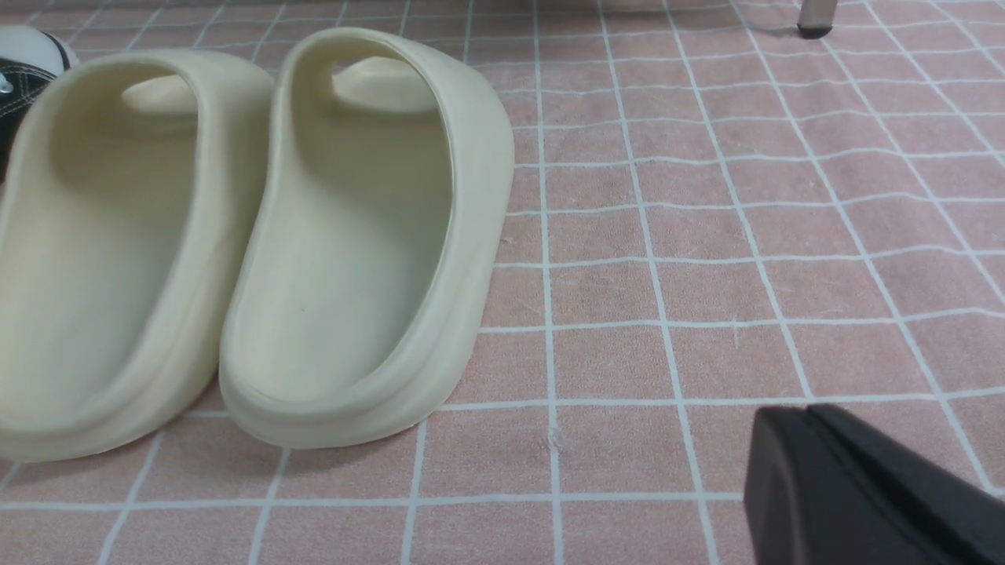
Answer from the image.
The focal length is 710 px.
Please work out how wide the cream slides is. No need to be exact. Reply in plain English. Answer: My estimate is 10 centimeters.
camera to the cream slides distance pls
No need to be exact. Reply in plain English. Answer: The camera is 32 centimeters from the cream slides.
